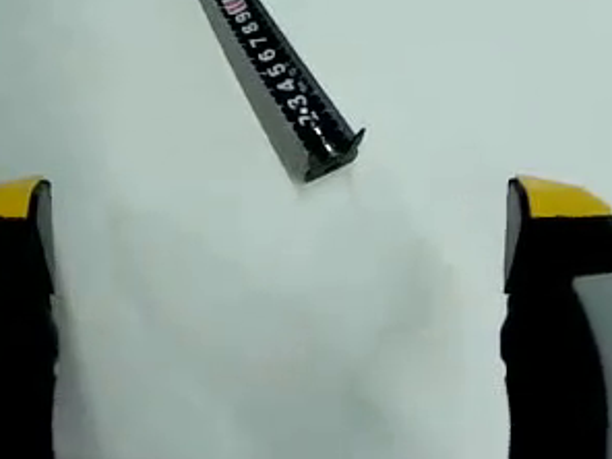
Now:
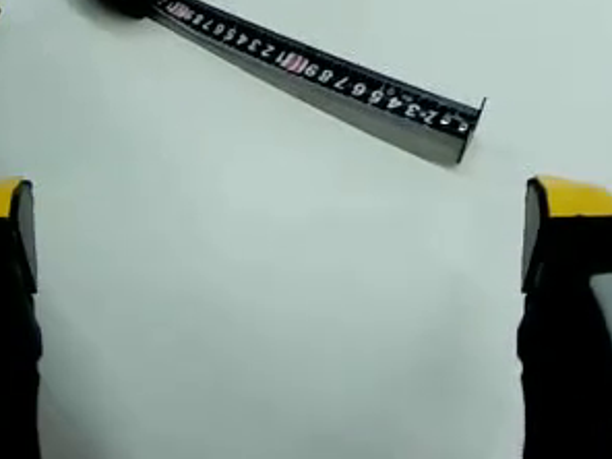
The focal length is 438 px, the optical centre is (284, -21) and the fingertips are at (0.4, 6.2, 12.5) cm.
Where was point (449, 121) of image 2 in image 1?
[321, 134]
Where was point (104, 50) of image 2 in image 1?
out of view
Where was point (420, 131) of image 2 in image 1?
[285, 129]
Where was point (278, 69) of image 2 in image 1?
[216, 4]
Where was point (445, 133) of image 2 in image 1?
[304, 144]
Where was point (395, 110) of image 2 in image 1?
[280, 94]
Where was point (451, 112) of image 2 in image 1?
[330, 125]
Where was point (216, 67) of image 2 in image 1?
out of view
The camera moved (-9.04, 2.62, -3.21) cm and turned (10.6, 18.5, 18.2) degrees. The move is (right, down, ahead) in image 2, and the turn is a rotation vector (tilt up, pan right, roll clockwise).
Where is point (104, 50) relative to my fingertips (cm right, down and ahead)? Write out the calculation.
In image 1: out of view, so can't triangulate
Depth ~ 26.8 cm
Right of the camera ~ -11.8 cm
Down from the camera ~ 4.7 cm
Offset = (right, down, depth) - fingertips = (-11.8, 4.7, 26.8) - (0.4, 6.2, 12.5) = (-12.2, -1.5, 14.3) cm
Is that point where the fingertips would close? no
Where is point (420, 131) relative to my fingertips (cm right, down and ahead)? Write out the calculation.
In image 1: (285, 129)
Lens distortion: large, but it mostly cancels out here
Without the rotation = (285, 129) rotated by (-10.6, -18.5, -18.2) degrees = (203, 248)
Disparity in x = 203 - 420 = -217 px
Pixels from centre = 203 - 284 = -81 px
Depth = (focal length * move right - pixels from centre * move ahead) / disparity = (438 * (-9.04) - (-81) * (-3.21)) / (-217) = (-3959.52 - 260.01) / (-217) = -4219.53 / (-217) = 19.4 cm
Right of the camera ~ 6.6 cm
Down from the camera ~ 7.3 cm
Offset = (right, down, depth) - fingertips = (6.6, 7.3, 19.4) - (0.4, 6.2, 12.5) = (6.2, 1.1, 6.9) cm
Is that point where the fingertips would close? no
